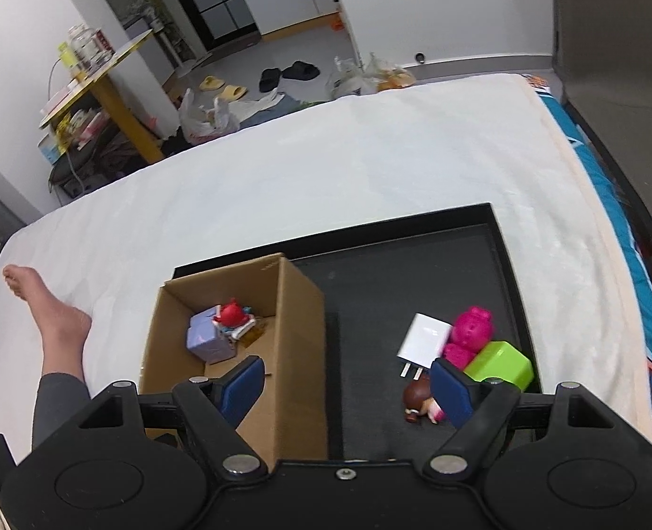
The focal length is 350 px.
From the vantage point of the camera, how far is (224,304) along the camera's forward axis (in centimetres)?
35.5

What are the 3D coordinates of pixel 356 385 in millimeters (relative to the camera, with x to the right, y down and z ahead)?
(27, 112, 315)

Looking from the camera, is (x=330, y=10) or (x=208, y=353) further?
(x=330, y=10)

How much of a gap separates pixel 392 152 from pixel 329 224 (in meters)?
0.15

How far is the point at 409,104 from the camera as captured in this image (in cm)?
53.5

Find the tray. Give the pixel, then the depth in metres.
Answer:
[430, 269], 0.354 metres

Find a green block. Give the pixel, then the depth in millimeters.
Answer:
(501, 363), 242 millimeters

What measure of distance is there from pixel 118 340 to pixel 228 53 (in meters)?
2.72

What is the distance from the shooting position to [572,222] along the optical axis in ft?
1.06

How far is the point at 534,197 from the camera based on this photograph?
36.3cm

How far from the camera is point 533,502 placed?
0.130ft

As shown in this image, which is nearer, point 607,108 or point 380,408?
point 380,408

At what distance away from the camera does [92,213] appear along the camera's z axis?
2.455ft

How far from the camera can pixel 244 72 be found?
2011 mm

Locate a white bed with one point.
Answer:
(336, 174)

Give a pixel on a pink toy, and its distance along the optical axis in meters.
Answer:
(471, 333), 0.272 meters

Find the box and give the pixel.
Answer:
(303,344)

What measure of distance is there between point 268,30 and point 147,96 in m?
1.18

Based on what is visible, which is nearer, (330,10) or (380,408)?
(380,408)

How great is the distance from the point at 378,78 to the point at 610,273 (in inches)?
49.54

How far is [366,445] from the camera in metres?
0.28

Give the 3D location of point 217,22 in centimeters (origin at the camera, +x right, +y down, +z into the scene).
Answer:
(-99.7, -216.2, 250.9)

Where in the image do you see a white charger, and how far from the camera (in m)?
(423,340), 0.300 m
